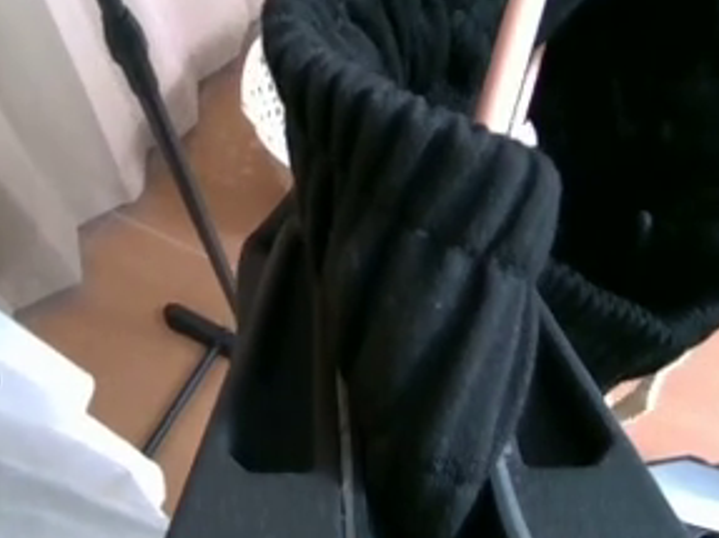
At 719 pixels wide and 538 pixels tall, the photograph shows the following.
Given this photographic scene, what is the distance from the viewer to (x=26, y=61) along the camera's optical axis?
1194mm

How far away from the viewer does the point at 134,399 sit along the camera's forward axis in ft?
4.684

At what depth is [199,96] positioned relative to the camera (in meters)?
1.718

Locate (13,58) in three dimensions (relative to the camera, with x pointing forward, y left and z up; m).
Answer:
(1.173, 0.510, 0.311)

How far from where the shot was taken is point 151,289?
153.1cm

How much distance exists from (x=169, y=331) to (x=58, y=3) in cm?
59.8

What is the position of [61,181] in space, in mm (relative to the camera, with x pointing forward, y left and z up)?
(1428, 532, 158)

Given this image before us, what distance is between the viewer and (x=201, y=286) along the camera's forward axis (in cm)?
152.4

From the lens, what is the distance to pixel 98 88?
4.454 feet

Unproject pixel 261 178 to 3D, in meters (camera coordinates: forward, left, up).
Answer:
(1.613, 0.195, 0.181)

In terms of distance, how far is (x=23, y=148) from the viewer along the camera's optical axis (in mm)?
1304

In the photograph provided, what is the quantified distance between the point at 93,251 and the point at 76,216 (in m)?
0.081

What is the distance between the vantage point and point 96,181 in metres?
1.491

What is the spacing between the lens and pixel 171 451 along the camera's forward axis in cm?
136.8
